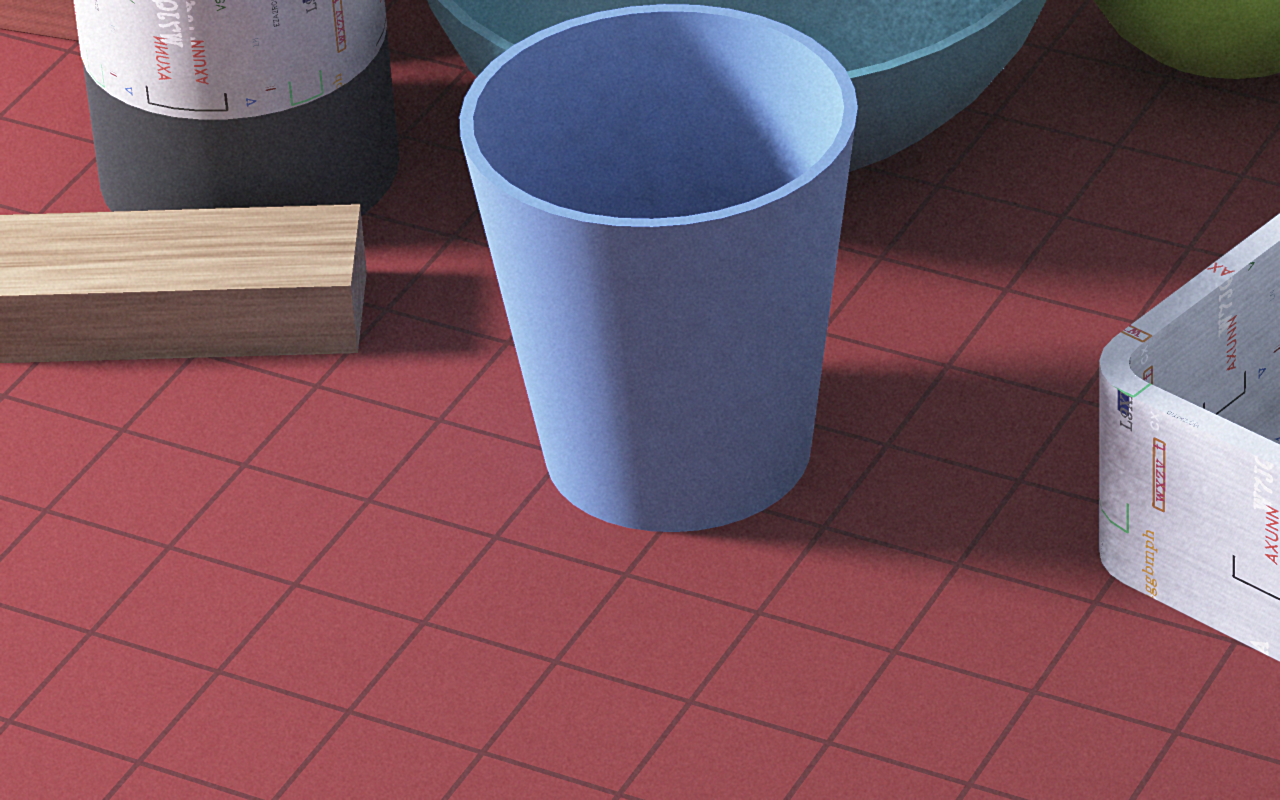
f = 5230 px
> At what distance from the camera does the cup near (671, 308) appear? Use a full sentence.
The cup near (671, 308) lies at roughly 114.5 centimetres from the camera.
> Give the 3D distance separating the surface at (1199, 391) and the cup near (671, 308). Use a full sentence.
The segment joining the surface at (1199, 391) and the cup near (671, 308) has a length of 12.6 centimetres.
> Please estimate how far the surface at (110, 314) lies from the surface at (641, 369). Use a full sentence.
The 3D distance between the surface at (110, 314) and the surface at (641, 369) comes to 15.8 centimetres.
> How far is the surface at (542, 310) located from the surface at (825, 77)? Use a full sentence.
The Euclidean distance from the surface at (542, 310) to the surface at (825, 77) measures 8.4 centimetres.
> What's the spatial distance between the surface at (719, 108) and the surface at (277, 84)? Reply in plain English.
Straight-line distance, the surface at (719, 108) to the surface at (277, 84): 12.2 centimetres.
> Checking: how far is the surface at (542, 310) from my camera right now? Use a full sentence.
The picture puts the surface at (542, 310) at a depth of 116.0 centimetres.
